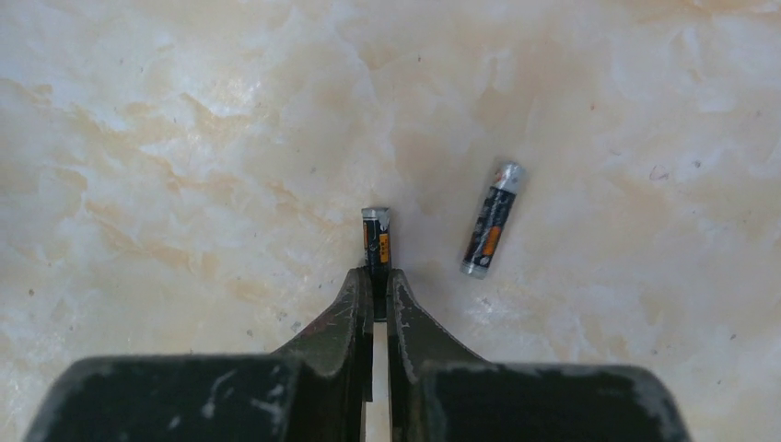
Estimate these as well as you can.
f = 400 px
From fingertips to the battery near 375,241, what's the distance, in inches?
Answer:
0.6 in
